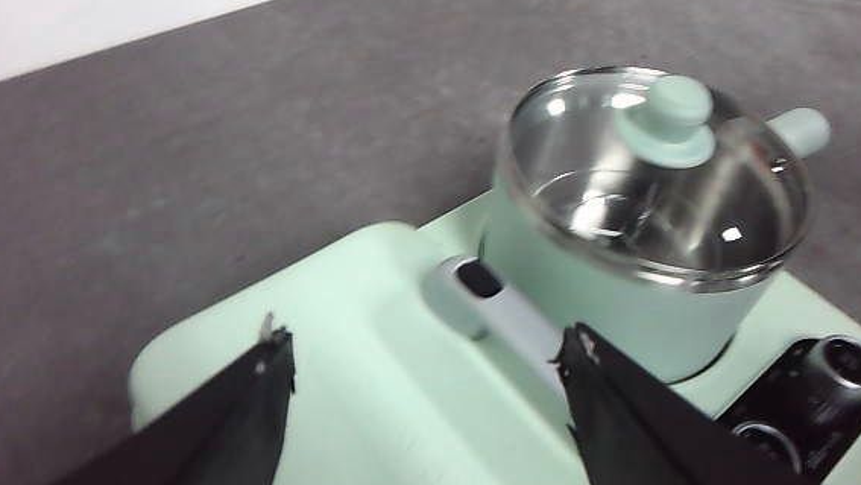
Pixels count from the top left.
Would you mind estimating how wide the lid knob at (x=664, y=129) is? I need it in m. around 0.044 m
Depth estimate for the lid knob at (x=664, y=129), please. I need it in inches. around 13.2 in
